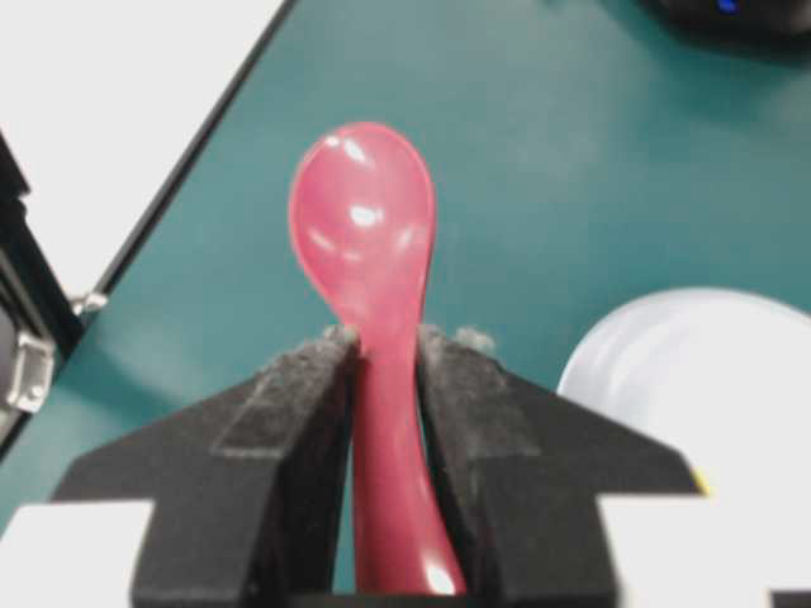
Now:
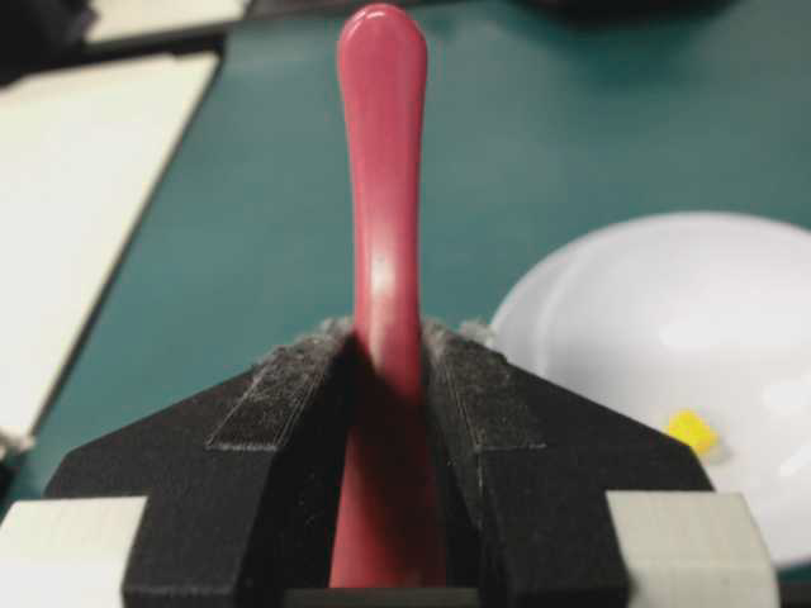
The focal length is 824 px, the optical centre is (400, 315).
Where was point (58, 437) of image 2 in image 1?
[124, 307]
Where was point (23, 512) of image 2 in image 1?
on the gripper
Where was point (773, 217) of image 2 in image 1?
[809, 295]
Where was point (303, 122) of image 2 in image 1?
[401, 49]
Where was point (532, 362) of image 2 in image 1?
[595, 385]
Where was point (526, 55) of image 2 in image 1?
[628, 53]
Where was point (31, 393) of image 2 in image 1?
[99, 253]
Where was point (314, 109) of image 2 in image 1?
[414, 39]
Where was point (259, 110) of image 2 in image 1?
[358, 21]
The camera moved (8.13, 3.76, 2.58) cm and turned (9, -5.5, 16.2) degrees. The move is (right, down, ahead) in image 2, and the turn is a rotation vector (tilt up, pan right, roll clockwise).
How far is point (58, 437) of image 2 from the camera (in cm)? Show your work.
In image 1: (124, 307)
Lens distortion: small
Without the rotation = (124, 307) rotated by (-9, 5.5, -16.2) degrees = (231, 500)
Disparity in x = 231 - 58 = 173 px
Pixels from centre = 231 - 400 = -169 px
Depth = (focal length * move right - pixels from centre * move ahead) / disparity = (824 * 8.13 - (-169) * 2.58) / 173 = (6699.12 - (-436.02)) / 173 = 7135.14 / 173 = 41.2 cm
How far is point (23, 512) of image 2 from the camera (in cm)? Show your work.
In image 1: it moves with the camera, so can't triangulate
Estimated depth: about 7.5 cm
